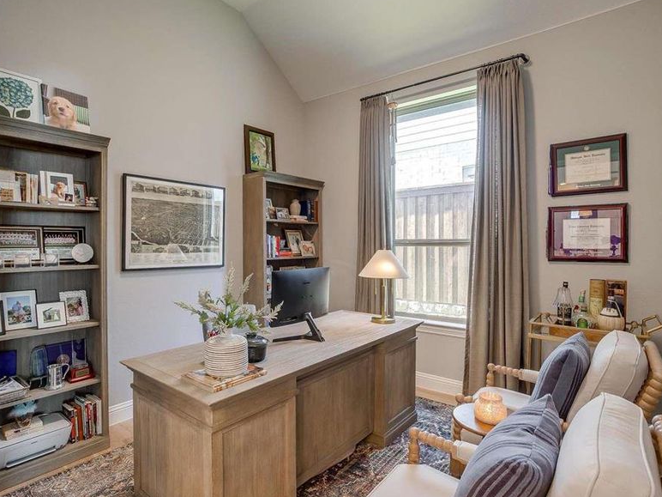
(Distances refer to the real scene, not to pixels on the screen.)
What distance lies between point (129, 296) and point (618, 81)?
4.01 m

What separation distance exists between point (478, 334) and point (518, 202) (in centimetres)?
114

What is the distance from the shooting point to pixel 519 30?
3.06 metres

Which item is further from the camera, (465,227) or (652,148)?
(465,227)

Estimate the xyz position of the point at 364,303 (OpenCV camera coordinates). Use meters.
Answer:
(0.34, 0.58, 3.88)

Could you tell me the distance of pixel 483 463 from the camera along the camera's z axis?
0.91 m

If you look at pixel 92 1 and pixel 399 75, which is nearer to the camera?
pixel 92 1

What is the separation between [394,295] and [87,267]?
8.91ft

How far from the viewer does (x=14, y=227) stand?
228cm

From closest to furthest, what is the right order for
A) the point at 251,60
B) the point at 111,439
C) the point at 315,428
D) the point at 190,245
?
1. the point at 315,428
2. the point at 111,439
3. the point at 190,245
4. the point at 251,60

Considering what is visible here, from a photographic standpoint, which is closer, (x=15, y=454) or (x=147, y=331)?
(x=15, y=454)

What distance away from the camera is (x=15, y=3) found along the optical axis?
231cm

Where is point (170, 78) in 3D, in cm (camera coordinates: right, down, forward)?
(-140, -147, 316)

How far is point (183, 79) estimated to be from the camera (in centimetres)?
326

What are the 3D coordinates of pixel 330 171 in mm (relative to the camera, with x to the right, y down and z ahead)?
(-11, -900, 4309)

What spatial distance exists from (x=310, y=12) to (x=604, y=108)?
261cm

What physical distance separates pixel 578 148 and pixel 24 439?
4.23m

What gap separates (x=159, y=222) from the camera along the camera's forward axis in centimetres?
309

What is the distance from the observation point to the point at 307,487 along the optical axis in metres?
2.07

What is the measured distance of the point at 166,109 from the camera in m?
3.13

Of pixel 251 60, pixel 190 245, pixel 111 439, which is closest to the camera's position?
pixel 111 439

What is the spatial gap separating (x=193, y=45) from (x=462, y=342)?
12.0 ft

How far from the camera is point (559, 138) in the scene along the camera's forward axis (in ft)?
9.69
